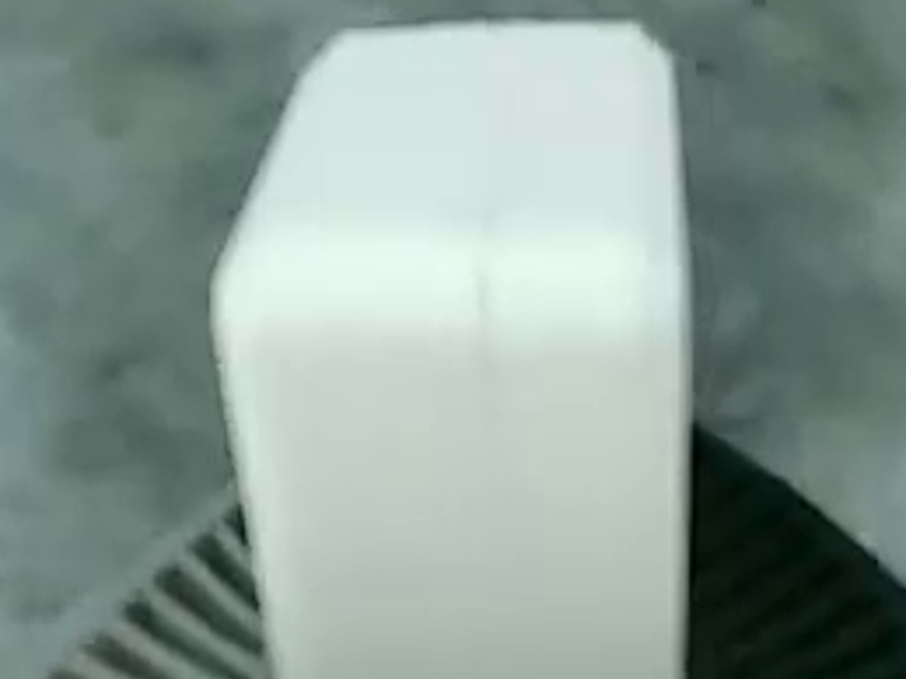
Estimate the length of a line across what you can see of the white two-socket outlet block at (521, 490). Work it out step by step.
Actual size ≈ 2.2 cm
Endpoints: (243, 490), (687, 490)
Size in the image = 687 - 243 = 444 px
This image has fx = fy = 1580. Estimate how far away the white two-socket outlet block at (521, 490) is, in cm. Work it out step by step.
Distance from the camera = focal length × actual size / size in the image = 1580 × 2.2 / 444 = 7.8 cm
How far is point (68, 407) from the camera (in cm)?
11.6
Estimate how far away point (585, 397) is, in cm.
7.5
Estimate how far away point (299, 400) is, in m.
0.075
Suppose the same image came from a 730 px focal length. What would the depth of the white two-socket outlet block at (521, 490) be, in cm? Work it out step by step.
Distance from the camera = focal length × actual size / size in the image = 730 × 2.2 / 444 = 3.6 cm
